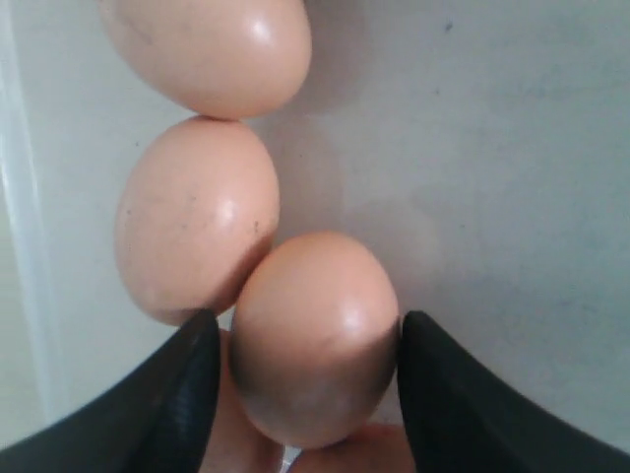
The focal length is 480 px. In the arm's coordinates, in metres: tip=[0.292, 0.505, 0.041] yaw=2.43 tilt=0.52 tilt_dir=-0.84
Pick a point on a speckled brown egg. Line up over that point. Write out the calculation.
Speckled brown egg: pixel (237, 448)
Going straight down, the gripper lands at: (311, 345)
Gap right in the image ≈ -0.011 m
Gap up in the image ≈ -0.024 m
Image right, in the arm's axes = (cos(yaw), sin(yaw)) = (cos(2.43), sin(2.43)) = (-0.757, 0.653)
Image up, in the arm's axes = (-sin(yaw), cos(yaw)) = (-0.653, -0.757)
Move = gap right × image right + gap up × image up = -0.011 × (-0.757, 0.653) + (-0.024) × (-0.653, -0.757) = (0.024, 0.011) m
New position = tip + move = (0.292, 0.505) + (0.024, 0.011) = (0.316, 0.516) m
Distance to move = √(0.024² + 0.011²) = 0.026 m
Already lined up (within 0.02 m)? 0.026 ≥ 0.02, so no
